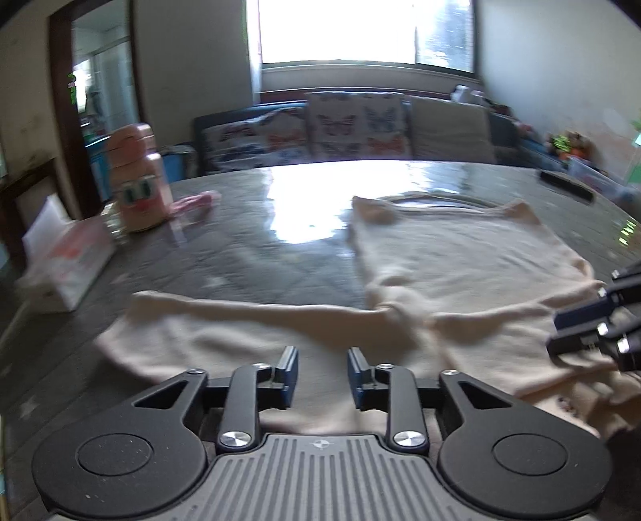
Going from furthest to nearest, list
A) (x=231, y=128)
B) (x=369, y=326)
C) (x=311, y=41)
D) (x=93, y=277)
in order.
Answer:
(x=311, y=41) → (x=231, y=128) → (x=93, y=277) → (x=369, y=326)

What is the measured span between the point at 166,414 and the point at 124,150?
0.377 m

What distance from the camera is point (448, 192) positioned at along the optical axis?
0.429 m

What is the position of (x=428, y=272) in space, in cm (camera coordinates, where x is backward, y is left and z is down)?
(-26.8, -9.8, -0.8)

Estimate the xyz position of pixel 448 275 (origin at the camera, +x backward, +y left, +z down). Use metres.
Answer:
(-0.264, -0.118, -0.006)

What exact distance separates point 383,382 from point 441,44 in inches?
126.40

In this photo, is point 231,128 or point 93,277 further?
point 231,128

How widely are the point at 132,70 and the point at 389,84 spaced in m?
2.075

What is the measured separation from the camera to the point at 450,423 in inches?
2.79

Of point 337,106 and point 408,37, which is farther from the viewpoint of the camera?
point 408,37

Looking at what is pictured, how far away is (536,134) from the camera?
5.519 feet

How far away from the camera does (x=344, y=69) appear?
206.5cm

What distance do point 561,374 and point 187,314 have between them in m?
0.283

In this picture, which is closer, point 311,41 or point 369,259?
point 369,259

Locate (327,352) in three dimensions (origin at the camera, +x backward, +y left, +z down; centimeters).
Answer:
(-19.7, -0.2, 4.8)

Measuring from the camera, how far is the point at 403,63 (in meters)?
2.115

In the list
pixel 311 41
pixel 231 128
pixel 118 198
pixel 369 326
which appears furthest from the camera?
pixel 311 41

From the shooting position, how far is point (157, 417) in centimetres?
6.2

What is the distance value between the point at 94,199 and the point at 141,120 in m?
0.926

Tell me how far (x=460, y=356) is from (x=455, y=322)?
0.025m

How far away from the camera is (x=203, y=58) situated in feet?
4.605

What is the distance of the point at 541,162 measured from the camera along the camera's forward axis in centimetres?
151.0

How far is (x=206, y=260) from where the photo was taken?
29.8cm
